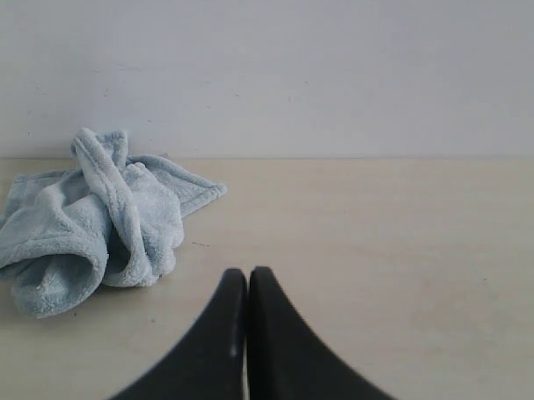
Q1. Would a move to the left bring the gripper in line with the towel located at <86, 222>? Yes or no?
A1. yes

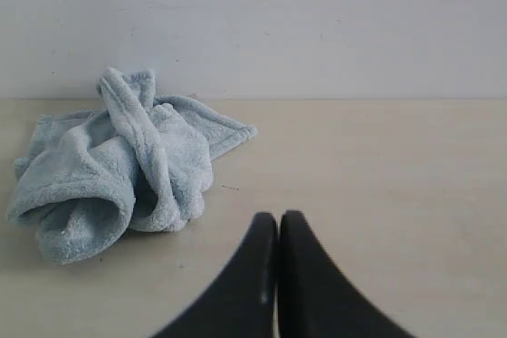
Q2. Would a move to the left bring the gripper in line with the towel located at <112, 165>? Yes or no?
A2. yes

